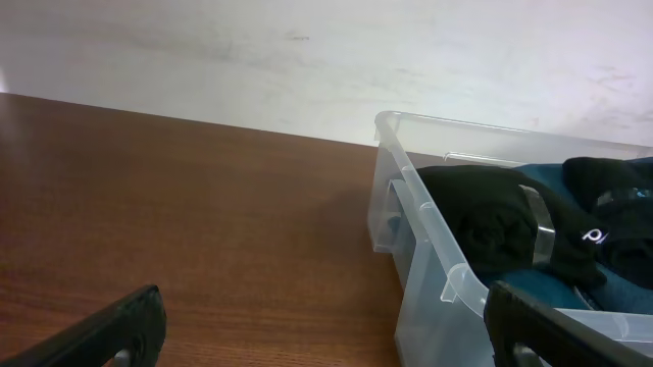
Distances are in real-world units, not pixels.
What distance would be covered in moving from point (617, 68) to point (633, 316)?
601 mm

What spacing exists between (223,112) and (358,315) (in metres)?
0.462

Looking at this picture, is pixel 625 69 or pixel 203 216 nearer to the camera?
pixel 203 216

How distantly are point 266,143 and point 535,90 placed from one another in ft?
1.590

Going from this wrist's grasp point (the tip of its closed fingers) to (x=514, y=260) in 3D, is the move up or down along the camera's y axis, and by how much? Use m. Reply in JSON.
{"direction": "down", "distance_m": 0.026}

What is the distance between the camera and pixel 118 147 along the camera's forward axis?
0.492 metres

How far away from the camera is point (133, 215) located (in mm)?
367

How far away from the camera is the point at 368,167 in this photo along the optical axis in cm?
56.1

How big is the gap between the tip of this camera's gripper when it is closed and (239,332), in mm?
203

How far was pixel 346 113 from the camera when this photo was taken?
2.009 feet

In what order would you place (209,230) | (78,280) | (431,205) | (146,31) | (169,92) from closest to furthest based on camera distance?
(431,205) → (78,280) → (209,230) → (146,31) → (169,92)

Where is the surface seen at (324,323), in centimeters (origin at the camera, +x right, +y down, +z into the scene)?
(-0.3, 12.0, 28.5)

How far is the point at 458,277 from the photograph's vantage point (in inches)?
6.59

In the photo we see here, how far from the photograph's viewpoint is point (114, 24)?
1.792 ft

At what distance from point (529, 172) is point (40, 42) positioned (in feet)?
2.546

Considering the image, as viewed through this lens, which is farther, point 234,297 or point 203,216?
point 203,216

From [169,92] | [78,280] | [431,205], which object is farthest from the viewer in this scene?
[169,92]

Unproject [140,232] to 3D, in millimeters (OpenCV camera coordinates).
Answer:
(-197, 51, 345)

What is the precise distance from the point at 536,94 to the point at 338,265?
0.497 meters

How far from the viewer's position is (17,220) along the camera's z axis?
33.3 centimetres

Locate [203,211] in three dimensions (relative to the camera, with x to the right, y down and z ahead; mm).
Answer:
(-148, 32, 393)

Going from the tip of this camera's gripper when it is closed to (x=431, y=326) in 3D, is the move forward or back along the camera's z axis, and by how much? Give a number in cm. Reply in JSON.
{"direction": "forward", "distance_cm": 12.4}

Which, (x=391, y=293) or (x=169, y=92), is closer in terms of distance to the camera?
(x=391, y=293)

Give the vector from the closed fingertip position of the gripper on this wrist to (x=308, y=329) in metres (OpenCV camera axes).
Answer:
(-0.015, 0.089, 0.183)

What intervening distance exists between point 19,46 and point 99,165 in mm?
329

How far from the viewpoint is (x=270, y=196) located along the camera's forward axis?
0.443 m

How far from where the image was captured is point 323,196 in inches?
18.23
